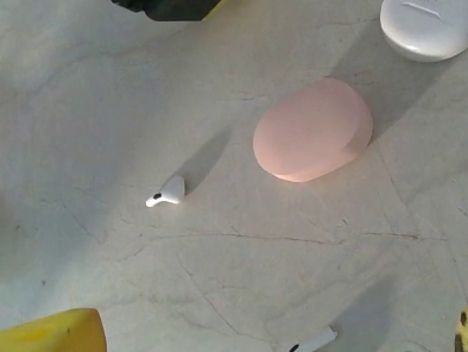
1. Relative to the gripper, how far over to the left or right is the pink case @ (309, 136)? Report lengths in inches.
Right: 0.6 inches.
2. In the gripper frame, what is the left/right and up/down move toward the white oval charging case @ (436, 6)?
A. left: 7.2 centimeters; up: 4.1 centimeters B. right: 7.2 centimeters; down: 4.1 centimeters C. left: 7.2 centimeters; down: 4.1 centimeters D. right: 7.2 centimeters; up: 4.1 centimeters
D
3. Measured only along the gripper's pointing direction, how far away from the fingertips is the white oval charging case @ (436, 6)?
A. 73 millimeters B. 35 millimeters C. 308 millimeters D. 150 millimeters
D
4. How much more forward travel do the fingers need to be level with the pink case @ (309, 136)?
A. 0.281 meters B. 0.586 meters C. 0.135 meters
C
